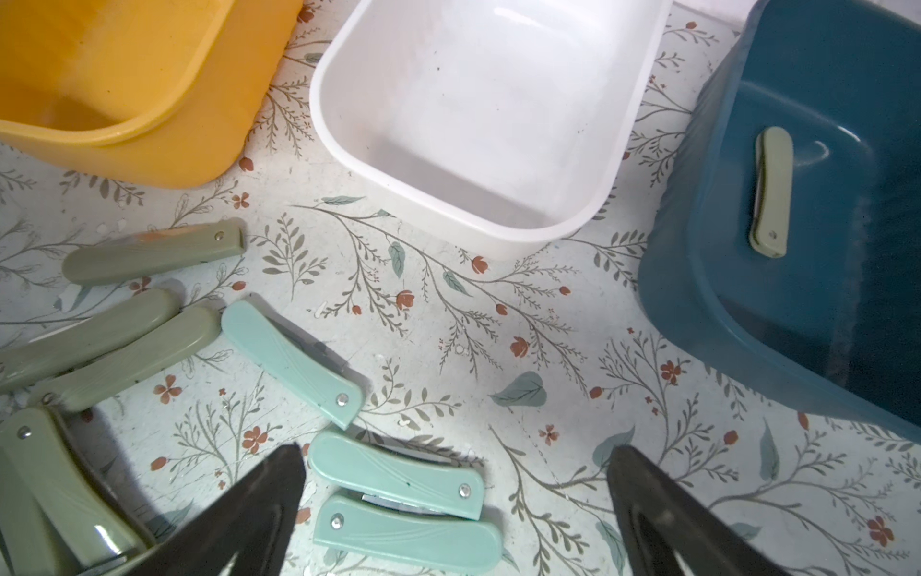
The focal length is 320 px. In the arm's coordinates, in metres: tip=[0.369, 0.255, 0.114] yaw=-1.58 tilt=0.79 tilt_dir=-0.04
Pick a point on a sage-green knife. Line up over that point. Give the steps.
Sage-green knife: pixel (148, 253)
Where the gripper would land: (451, 433)
Error right in the image: about -0.188 m
Error up in the image: about 0.094 m
Image right, in the arm's axes = (cos(yaw), sin(yaw)) = (cos(-1.58), sin(-1.58)) = (-0.009, -1.000)
Image up, in the arm's axes = (-sin(yaw), cos(yaw)) = (1.000, -0.009)
Move = error right * image right + error up * image up = -0.188 * (-0.009, -1.000) + 0.094 * (1.000, -0.009) = (0.096, 0.187) m
Target = tip + move = (0.369, 0.255) + (0.096, 0.187) = (0.465, 0.442) m
Length of the move = sqrt(0.096^2 + 0.187^2) = 0.210 m
Already lined up (within 0.02 m)? 0.210 >= 0.02, so no
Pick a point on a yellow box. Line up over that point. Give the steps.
Yellow box: pixel (135, 82)
Where the gripper would land: (451, 433)
Error right in the image: about -0.236 m
Error up in the image: about 0.219 m
Image right, in the arm's axes = (cos(yaw), sin(yaw)) = (cos(-1.58), sin(-1.58)) = (-0.009, -1.000)
Image up, in the arm's axes = (-sin(yaw), cos(yaw)) = (1.000, -0.009)
Move = error right * image right + error up * image up = -0.236 * (-0.009, -1.000) + 0.219 * (1.000, -0.009) = (0.221, 0.234) m
Target = tip + move = (0.369, 0.255) + (0.221, 0.234) = (0.590, 0.489) m
Length of the move = sqrt(0.221^2 + 0.234^2) = 0.322 m
Already lined up (within 0.02 m)? 0.322 >= 0.02, so no
